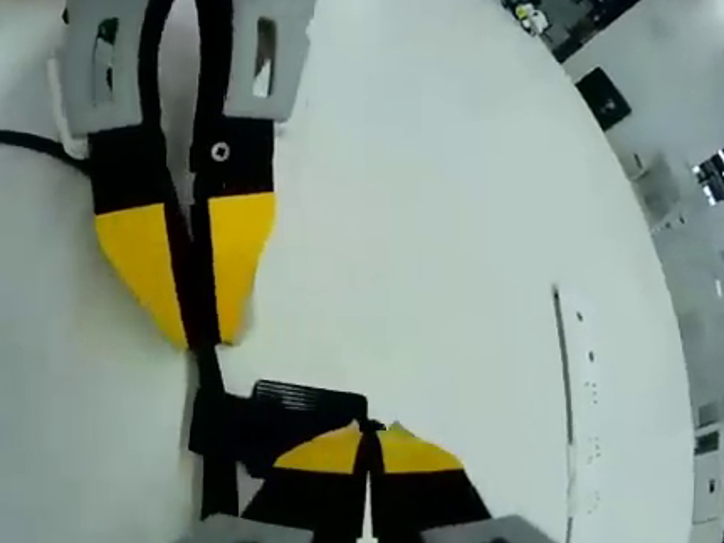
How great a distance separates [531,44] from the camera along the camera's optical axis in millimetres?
817

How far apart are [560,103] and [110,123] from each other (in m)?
0.774

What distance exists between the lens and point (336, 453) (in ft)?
0.294

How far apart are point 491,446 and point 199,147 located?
184 millimetres

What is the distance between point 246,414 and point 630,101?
3.016m

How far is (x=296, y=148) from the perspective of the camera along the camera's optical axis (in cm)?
16.8

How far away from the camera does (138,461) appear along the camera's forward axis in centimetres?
8.4

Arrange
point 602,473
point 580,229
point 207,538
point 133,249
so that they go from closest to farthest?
point 207,538
point 133,249
point 602,473
point 580,229

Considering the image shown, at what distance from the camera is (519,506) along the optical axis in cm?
15.1

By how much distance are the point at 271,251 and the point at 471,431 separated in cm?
12.6

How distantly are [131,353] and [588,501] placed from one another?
29.8 cm

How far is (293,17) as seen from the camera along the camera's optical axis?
90 mm

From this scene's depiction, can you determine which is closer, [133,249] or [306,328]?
[133,249]

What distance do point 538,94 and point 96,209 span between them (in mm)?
636

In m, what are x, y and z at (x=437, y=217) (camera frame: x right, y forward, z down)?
(0.044, 0.203, -0.031)

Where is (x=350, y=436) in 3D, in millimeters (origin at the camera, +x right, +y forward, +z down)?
(-4, 102, 52)

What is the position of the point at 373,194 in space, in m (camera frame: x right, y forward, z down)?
(0.006, 0.183, -0.041)

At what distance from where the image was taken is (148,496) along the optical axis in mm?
81

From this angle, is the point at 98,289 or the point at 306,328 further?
the point at 306,328

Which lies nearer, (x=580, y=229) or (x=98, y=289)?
(x=98, y=289)

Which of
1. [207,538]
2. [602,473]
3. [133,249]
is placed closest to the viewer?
[207,538]

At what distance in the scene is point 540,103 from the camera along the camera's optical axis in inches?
18.67

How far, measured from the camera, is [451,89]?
29.6cm
